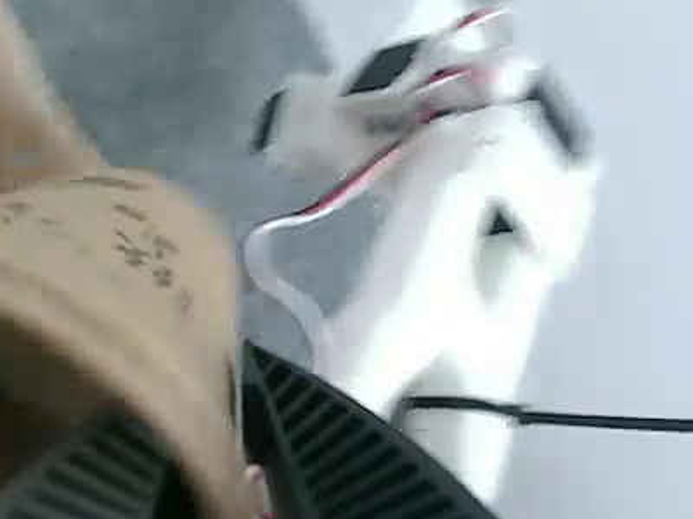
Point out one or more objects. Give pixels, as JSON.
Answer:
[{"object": "held cup", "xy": [23, 270]}]

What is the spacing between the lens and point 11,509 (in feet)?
0.29

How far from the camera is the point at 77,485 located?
3.71 inches

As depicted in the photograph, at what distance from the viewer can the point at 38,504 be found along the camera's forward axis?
0.09 meters

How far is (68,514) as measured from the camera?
0.09m
